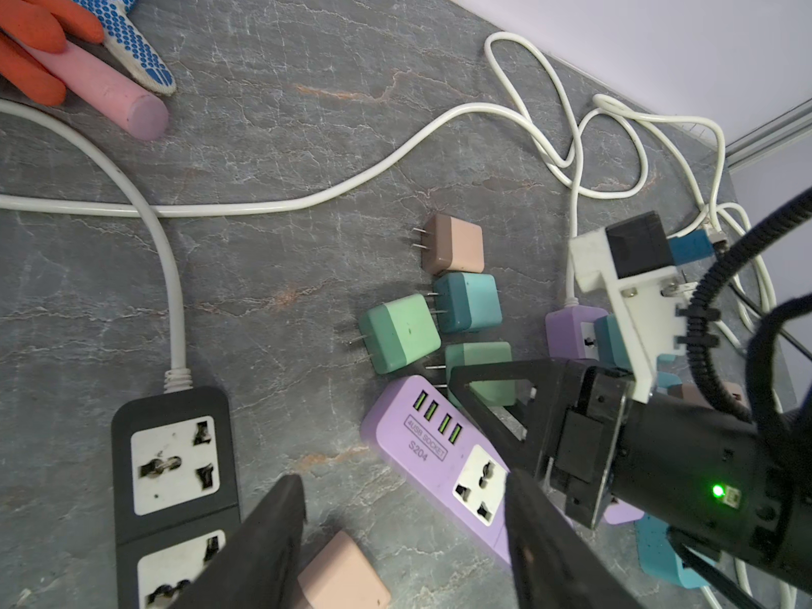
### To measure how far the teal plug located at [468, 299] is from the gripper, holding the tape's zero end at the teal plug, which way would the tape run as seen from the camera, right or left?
Left.

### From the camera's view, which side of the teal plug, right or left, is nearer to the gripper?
Left.

